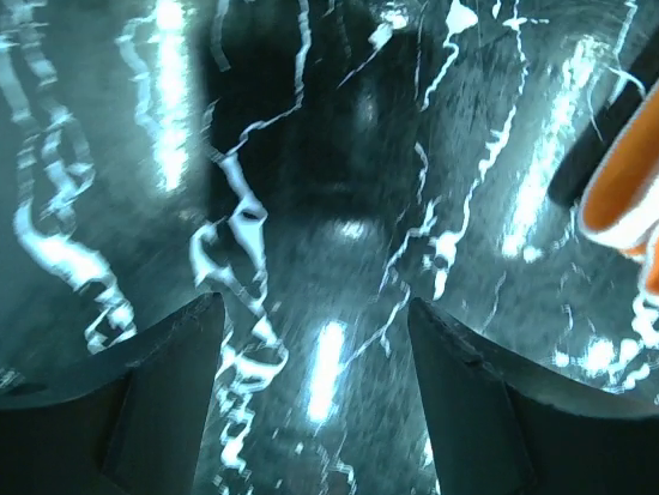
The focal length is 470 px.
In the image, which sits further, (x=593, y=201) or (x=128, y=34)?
(x=593, y=201)

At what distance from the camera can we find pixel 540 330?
183mm

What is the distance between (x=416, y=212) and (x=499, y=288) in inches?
1.82

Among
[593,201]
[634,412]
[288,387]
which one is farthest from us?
[288,387]

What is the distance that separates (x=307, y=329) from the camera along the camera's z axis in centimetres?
17.7

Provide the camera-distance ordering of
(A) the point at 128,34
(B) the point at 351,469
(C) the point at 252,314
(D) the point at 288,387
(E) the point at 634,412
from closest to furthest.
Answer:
(E) the point at 634,412 < (A) the point at 128,34 < (C) the point at 252,314 < (D) the point at 288,387 < (B) the point at 351,469

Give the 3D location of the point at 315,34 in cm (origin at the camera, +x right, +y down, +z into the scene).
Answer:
(-0.4, -5.6, 12.3)

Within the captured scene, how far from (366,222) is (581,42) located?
3.10 inches

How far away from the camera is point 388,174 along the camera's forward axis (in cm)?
14.5

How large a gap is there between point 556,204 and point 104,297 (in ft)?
0.519

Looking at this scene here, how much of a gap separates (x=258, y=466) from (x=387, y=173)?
15.7 cm

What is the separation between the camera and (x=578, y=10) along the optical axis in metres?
0.123

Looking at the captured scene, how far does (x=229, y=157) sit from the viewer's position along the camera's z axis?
0.140 metres

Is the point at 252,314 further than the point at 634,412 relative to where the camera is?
Yes

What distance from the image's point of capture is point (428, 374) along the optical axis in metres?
0.130

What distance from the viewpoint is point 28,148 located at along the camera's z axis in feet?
0.442

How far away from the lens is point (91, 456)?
0.066 meters

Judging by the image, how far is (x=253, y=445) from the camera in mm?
211

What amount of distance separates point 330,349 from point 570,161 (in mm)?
107

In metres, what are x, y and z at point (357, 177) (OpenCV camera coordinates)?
(0.009, -0.022, 0.145)

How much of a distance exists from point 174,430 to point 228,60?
94 mm

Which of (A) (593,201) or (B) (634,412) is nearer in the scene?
(B) (634,412)

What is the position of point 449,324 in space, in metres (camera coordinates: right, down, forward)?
(0.030, 0.019, 0.117)
